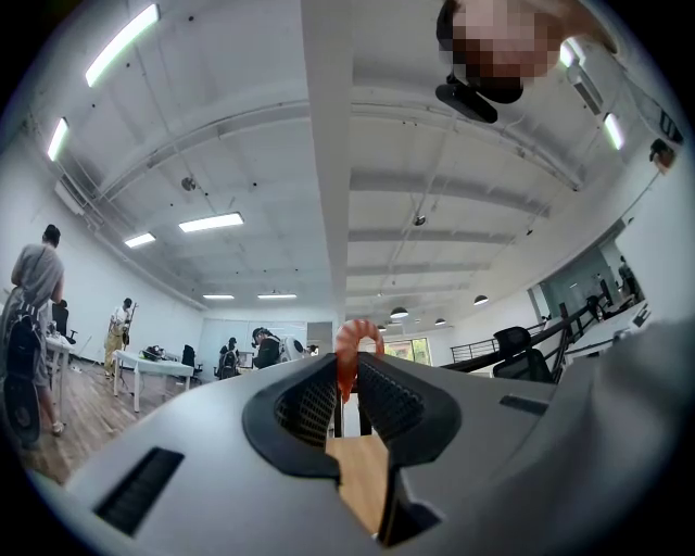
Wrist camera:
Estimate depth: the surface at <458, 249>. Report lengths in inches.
167.4 in

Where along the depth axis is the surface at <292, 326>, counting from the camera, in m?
5.158 m

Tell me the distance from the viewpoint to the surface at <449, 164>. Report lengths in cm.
211.5 cm

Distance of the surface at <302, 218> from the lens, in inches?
123.7 in

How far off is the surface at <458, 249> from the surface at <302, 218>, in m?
4.369 m

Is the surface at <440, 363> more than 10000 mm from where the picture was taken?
No

